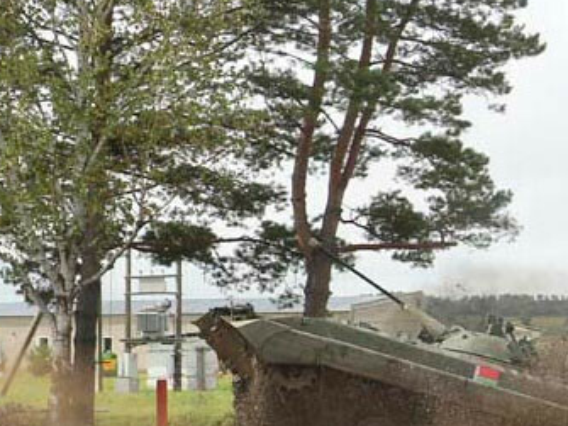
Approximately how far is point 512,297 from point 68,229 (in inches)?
246

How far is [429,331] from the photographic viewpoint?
1641 centimetres

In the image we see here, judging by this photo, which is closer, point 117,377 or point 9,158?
point 9,158

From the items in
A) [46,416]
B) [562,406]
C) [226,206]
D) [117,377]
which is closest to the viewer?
[562,406]

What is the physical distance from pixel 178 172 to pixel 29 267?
249cm

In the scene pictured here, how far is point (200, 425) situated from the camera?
22523 millimetres

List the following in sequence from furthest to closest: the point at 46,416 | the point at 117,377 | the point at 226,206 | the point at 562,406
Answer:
the point at 117,377 > the point at 226,206 > the point at 46,416 > the point at 562,406

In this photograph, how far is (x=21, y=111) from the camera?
784 inches

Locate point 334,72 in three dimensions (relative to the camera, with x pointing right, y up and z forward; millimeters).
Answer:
(746, 2046, 22438)

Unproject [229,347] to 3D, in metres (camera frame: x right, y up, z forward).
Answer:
(-0.54, -1.34, 15.19)

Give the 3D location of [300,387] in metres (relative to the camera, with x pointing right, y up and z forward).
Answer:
(0.17, -1.72, 14.98)

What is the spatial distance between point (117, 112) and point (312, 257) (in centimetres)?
483

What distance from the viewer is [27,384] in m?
35.4

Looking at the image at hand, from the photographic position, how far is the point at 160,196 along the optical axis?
2097 cm

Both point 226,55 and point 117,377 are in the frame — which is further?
point 117,377

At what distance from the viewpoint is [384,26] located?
23315mm

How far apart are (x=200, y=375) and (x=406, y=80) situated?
14.5 metres

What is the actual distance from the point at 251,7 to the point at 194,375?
17964mm

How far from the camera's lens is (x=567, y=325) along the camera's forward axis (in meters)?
15.3

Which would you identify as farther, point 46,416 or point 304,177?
point 304,177

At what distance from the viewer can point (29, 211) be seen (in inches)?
772

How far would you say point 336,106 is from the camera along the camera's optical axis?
75.5 ft

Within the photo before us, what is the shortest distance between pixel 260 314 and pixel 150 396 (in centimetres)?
1981
